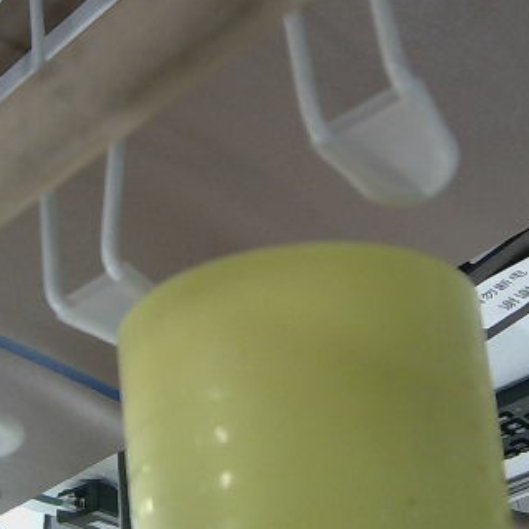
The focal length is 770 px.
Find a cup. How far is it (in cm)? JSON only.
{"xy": [319, 499], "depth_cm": 9.7}
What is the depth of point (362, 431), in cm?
10.0
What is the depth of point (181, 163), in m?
0.345
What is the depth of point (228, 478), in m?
0.101
